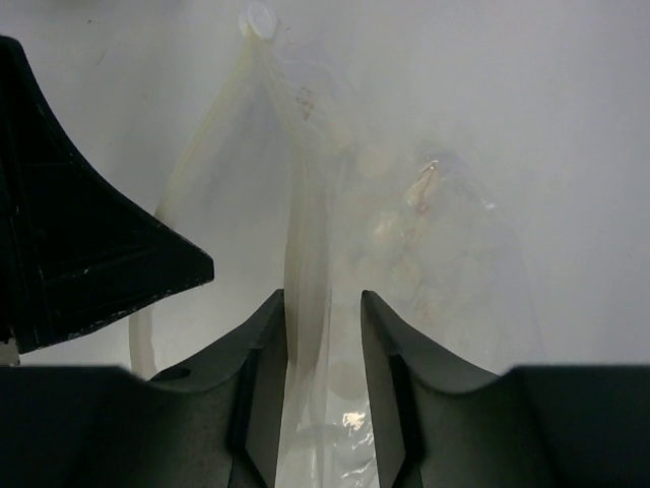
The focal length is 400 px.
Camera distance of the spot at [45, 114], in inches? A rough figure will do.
approximately 5 in
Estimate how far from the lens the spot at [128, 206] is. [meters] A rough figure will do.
approximately 0.16 m
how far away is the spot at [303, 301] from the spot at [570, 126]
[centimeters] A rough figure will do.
approximately 28 cm
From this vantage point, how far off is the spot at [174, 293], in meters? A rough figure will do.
approximately 0.19 m
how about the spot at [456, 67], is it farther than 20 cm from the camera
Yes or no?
yes
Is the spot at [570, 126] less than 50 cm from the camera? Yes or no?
yes
